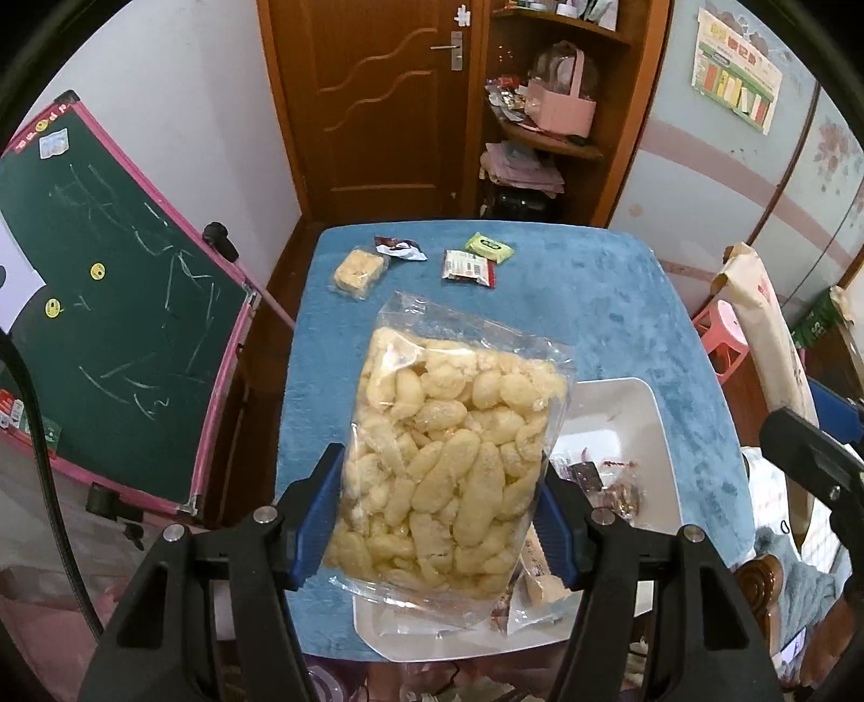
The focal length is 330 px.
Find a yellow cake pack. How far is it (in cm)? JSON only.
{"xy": [358, 269], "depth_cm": 47.3}
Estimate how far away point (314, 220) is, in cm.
165.7
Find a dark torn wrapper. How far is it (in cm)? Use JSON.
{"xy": [399, 249], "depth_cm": 50.3}
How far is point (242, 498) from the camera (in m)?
0.93
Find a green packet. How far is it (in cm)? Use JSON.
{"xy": [488, 246], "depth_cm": 51.8}
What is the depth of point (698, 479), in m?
0.33
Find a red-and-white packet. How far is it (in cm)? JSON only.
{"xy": [470, 267], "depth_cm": 49.1}
